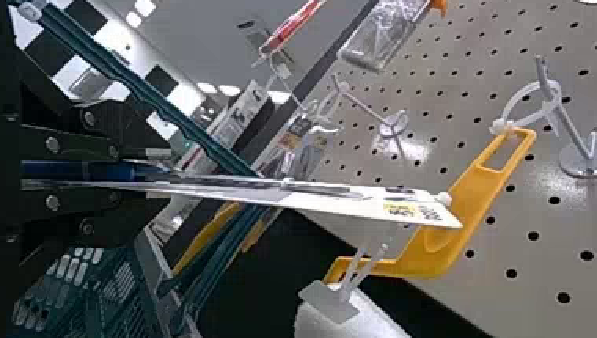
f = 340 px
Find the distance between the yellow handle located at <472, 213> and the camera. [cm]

15.6 centimetres

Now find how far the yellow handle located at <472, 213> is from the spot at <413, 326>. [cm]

14.0 centimetres

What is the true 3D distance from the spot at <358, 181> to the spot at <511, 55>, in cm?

19.4 centimetres

